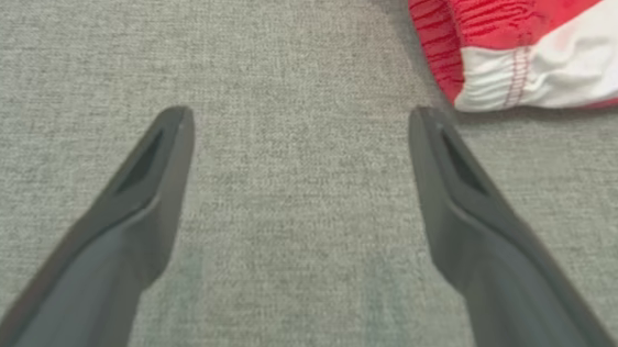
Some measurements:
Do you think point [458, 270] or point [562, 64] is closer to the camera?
Point [458, 270].
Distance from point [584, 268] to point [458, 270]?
About 7.7 cm.
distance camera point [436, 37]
About 16.5 cm.
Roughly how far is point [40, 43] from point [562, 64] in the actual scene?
About 15.8 cm.
